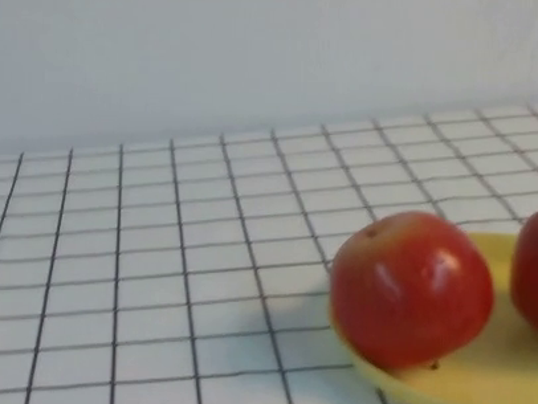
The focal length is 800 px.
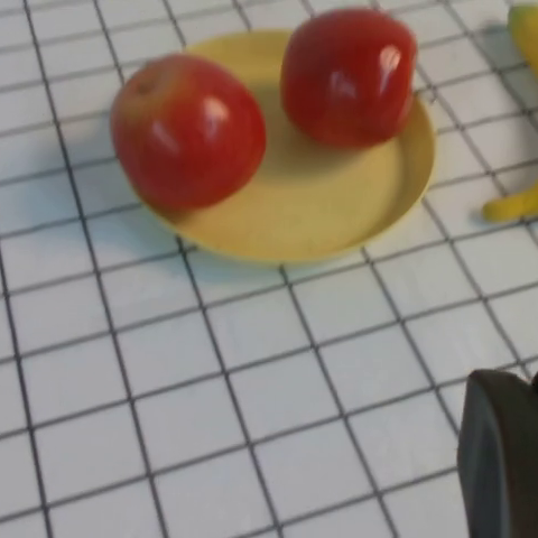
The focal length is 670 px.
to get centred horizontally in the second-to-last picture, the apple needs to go left.
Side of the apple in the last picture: left.
